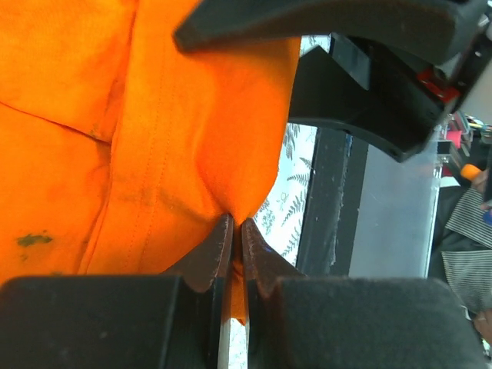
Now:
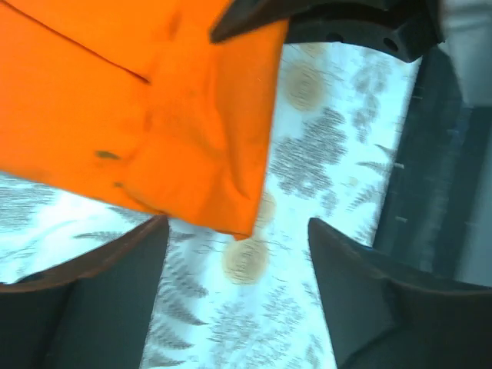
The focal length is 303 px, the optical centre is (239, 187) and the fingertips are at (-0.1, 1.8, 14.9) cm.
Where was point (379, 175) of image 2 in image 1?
[301, 185]
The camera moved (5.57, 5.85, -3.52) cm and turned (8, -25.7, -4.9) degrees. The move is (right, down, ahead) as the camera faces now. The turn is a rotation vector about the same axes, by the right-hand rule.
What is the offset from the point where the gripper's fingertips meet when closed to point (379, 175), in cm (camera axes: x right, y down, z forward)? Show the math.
In image 1: (301, 185)
Lens distortion: small
Without the rotation = (301, 185) rotated by (-8, 25.7, 4.9) degrees = (469, 246)
Parallax in x = 469 − 379 = 90 px
Pixels from centre = 469 − 239 = 230 px
Depth = (focal length × move right − pixels from centre × move ahead) ÷ parallax = (303 × 5.57 − 230 × (-3.52)) ÷ 90 = (1687.71 − (-809.6)) ÷ 90 = 2497.31 ÷ 90 = 27.7 cm
Right of the camera = (x − centre x) × depth ÷ focal length = (379 − 239) × 27.7 ÷ 303 = 12.8 cm
Down from the camera = (y − centre y) × depth ÷ focal length = (175 − 187) × 27.7 ÷ 303 = -1.1 cm
From the fingertips = (right, down, depth) − fingertips = (12.8, -1.1, 27.7) − (-0.1, 1.8, 14.9) = (12.9, -2.9, 12.8) cm
Between the fingers? no
